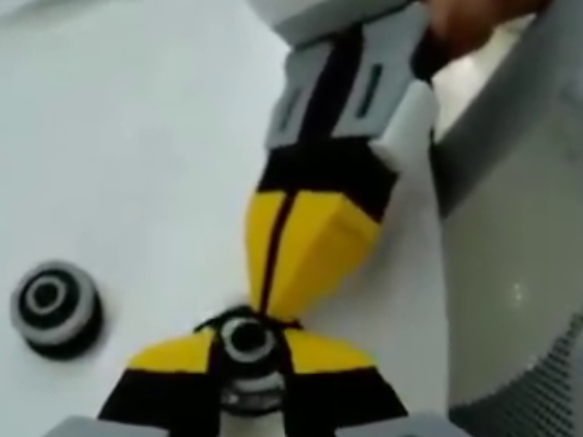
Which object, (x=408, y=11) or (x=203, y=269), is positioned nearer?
(x=408, y=11)

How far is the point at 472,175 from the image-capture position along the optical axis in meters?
0.228

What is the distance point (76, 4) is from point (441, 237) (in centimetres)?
69.4

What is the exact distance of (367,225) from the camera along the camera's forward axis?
0.114 m

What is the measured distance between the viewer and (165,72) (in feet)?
0.983

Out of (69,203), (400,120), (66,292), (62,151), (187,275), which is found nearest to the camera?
(400,120)

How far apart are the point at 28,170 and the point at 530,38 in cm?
35.0

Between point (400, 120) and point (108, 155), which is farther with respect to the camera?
point (108, 155)

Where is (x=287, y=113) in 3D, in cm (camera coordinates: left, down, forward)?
(0.1, -4.4, 15.1)

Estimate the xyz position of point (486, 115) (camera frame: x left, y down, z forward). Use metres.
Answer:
(-0.133, -0.063, 0.214)

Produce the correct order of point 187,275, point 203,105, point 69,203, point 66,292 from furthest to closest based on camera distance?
point 203,105
point 69,203
point 187,275
point 66,292

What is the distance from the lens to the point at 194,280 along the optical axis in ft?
0.541

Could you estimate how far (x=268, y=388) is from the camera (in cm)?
11.6

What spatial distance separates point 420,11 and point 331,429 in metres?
0.135

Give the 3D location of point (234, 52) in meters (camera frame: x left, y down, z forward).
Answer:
(0.056, -0.167, 0.336)

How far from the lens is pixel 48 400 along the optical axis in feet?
0.377

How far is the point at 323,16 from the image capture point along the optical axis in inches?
5.46

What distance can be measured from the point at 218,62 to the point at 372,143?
0.858 ft

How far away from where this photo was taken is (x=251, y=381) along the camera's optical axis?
11.5cm

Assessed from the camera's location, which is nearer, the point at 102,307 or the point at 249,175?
the point at 102,307

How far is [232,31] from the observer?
378 mm

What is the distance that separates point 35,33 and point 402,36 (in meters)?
0.551
